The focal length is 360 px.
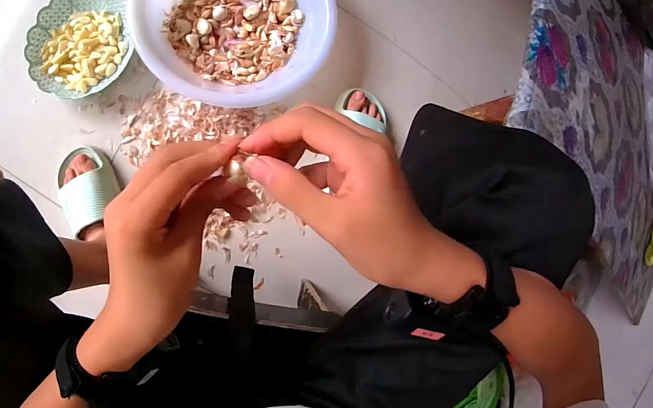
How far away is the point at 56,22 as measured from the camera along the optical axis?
434 mm

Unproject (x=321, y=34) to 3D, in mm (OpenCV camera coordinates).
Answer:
(3, -280, 550)

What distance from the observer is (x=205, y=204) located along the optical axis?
18.4 cm

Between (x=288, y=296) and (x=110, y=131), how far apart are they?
445 millimetres

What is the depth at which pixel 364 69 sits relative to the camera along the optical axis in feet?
2.14

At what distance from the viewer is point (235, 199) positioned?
0.20m

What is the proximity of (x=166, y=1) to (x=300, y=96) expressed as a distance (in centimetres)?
29.9

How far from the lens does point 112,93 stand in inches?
20.03

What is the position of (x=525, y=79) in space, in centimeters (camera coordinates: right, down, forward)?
(22.8, -12.5, 33.1)

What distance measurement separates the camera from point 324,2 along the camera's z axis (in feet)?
1.75

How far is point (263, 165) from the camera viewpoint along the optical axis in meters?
0.17

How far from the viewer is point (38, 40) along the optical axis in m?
0.42

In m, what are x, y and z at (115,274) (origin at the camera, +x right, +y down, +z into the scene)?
(-0.107, 0.039, 0.160)

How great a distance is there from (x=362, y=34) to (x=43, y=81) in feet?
1.97

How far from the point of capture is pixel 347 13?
0.64m
